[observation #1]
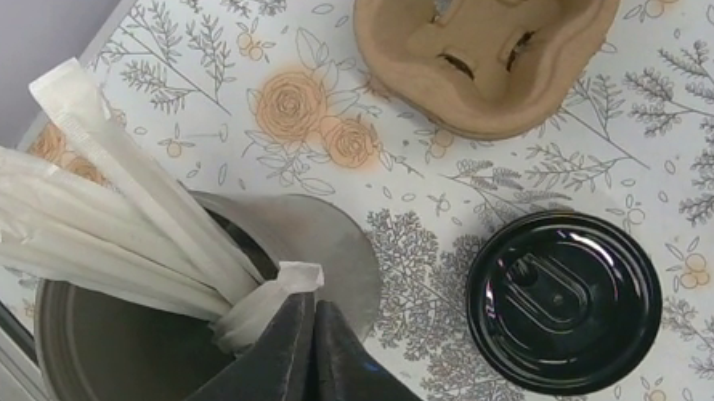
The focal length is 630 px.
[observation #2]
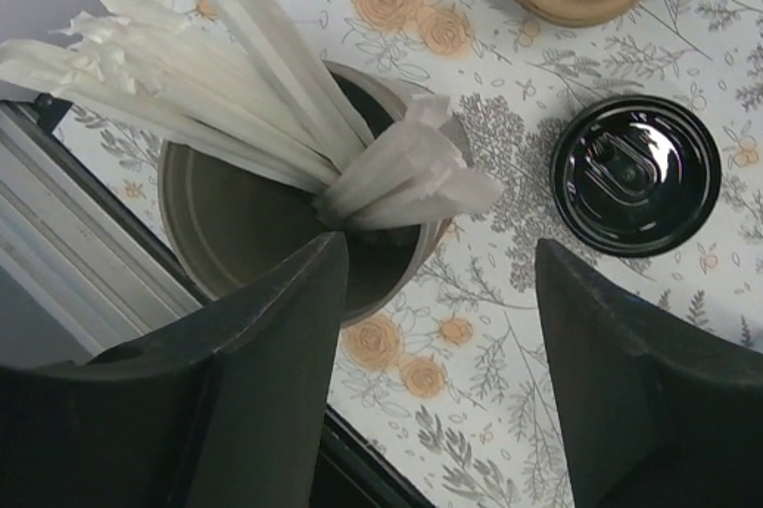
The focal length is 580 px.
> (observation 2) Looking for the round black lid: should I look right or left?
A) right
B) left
A)
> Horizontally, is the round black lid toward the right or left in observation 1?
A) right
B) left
A)
